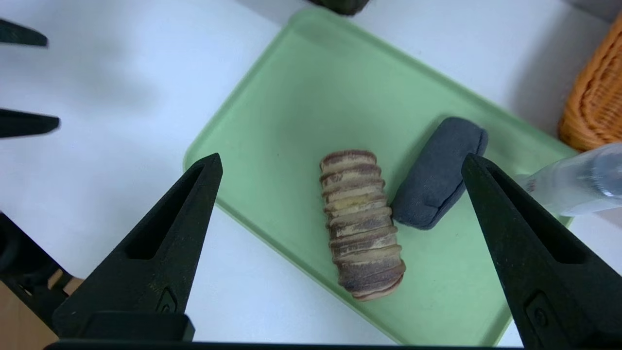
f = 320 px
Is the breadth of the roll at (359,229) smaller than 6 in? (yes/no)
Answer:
Yes
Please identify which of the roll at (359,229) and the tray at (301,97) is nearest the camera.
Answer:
That's the roll.
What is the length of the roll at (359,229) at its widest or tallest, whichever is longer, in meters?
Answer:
close to 0.147 m
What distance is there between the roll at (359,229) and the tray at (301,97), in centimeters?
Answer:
roughly 17.5 cm
